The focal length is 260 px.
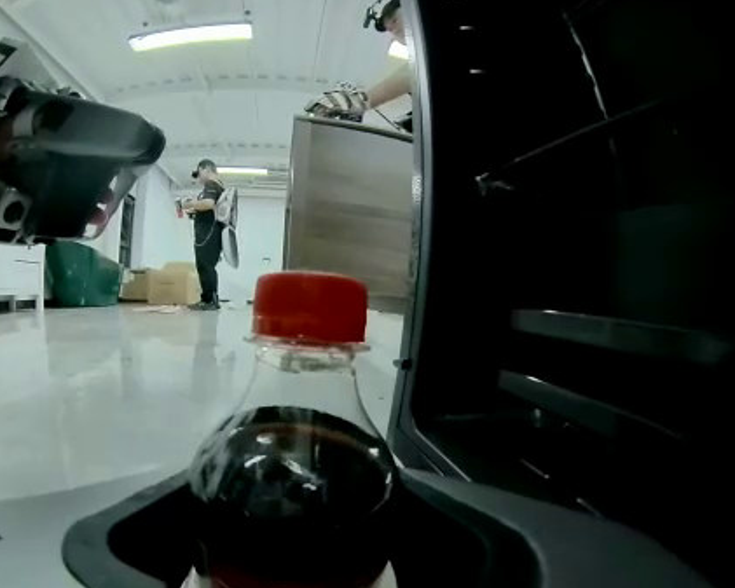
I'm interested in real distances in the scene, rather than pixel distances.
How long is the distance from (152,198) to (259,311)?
6.211 metres

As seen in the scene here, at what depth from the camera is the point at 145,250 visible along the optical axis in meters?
4.028

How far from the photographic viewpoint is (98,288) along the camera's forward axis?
2054 millimetres

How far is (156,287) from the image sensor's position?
2907 millimetres

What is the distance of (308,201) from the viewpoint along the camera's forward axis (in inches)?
31.52

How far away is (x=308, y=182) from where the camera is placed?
800mm

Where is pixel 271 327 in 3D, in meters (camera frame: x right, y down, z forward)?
(-0.034, 0.011, 0.088)

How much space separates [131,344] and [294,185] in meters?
0.724

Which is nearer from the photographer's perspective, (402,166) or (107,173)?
(107,173)

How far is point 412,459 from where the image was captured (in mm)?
199

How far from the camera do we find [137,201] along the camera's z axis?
12.594 feet

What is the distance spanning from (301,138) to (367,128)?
23.2 centimetres

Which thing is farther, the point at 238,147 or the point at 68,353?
the point at 238,147

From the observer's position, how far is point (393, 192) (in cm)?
89.8

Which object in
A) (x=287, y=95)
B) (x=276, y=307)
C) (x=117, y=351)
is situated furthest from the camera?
(x=287, y=95)

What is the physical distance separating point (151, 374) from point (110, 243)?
439.6cm

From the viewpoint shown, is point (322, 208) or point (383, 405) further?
point (322, 208)

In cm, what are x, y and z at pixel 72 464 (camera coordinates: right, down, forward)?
(-25.2, 14.5, 10.4)

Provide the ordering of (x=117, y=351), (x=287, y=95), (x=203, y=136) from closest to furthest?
1. (x=117, y=351)
2. (x=287, y=95)
3. (x=203, y=136)

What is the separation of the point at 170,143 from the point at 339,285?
6018mm

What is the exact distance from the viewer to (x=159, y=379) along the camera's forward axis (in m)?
0.361

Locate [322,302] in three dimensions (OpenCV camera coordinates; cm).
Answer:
(-1.6, 0.3, 9.1)

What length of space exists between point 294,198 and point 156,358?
612mm
